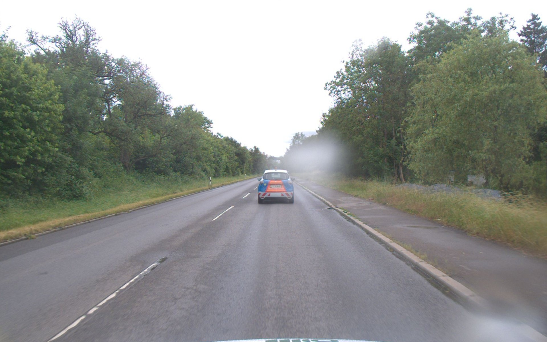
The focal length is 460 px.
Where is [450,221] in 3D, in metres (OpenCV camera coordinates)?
(4.47, 1.31, 11.94)

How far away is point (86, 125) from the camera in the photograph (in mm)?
29228

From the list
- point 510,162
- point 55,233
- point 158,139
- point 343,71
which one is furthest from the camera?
point 158,139

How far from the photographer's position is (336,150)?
65452mm

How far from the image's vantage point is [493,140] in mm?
16643

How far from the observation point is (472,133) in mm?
16775

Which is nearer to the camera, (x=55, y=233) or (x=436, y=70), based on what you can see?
(x=55, y=233)

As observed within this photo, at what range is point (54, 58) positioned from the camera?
26145 millimetres

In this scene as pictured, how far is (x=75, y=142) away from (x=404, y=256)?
69.5 feet

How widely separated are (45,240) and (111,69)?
19622 millimetres

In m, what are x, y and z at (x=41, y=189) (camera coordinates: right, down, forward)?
(-10.53, 0.90, 20.45)

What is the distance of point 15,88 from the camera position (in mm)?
19005

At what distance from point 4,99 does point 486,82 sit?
17742 mm

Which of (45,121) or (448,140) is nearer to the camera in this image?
(448,140)

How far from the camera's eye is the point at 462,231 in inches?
423

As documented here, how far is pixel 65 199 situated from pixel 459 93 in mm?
18398

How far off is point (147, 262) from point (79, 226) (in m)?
7.94

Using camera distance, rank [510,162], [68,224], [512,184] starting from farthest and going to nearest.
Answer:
1. [512,184]
2. [510,162]
3. [68,224]

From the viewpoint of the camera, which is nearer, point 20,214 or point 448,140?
point 20,214

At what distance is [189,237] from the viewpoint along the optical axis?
10453 millimetres

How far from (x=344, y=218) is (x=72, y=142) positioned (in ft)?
54.3

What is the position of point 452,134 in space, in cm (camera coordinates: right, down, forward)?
(598, -109, 1574)

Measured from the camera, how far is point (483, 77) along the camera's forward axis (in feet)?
59.9
